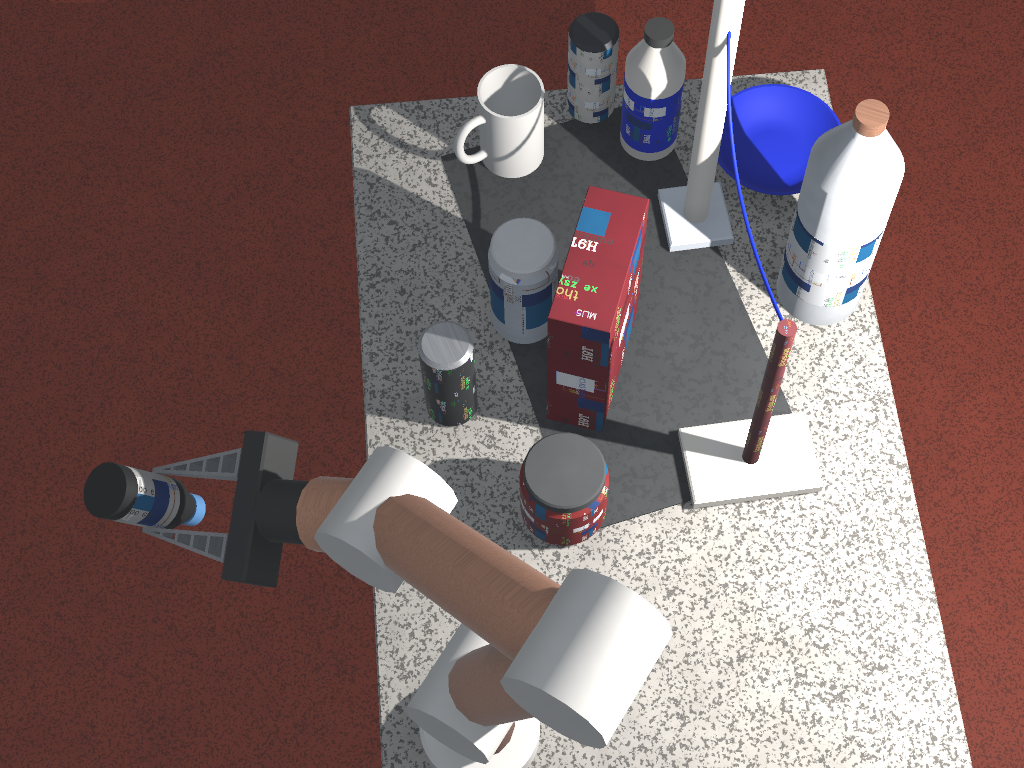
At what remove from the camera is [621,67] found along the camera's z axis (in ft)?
8.85

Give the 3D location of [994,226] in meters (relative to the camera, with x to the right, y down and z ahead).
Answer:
(0.758, -0.247, 2.549)

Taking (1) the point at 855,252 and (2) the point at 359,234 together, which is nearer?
(1) the point at 855,252

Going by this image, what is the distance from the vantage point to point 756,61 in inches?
106.28

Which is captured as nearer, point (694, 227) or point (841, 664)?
point (841, 664)

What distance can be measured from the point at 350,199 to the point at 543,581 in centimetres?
152.1

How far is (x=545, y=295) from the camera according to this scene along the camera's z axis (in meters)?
1.60

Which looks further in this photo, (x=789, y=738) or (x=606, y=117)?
(x=606, y=117)

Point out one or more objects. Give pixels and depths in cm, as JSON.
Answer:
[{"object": "bottle", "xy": [140, 498], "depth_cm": 143.8}]

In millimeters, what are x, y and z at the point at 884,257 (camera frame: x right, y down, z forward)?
(580, -197, 2526)

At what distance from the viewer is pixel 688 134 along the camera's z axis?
1.80 m

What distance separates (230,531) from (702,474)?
1.560 feet

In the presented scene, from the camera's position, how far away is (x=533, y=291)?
158.4 cm

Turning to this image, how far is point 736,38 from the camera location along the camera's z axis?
1461 millimetres

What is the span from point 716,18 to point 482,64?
4.282ft

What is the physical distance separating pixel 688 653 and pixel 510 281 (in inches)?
15.51

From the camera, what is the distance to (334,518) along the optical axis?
1324 mm

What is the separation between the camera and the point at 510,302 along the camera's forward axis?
5.268ft
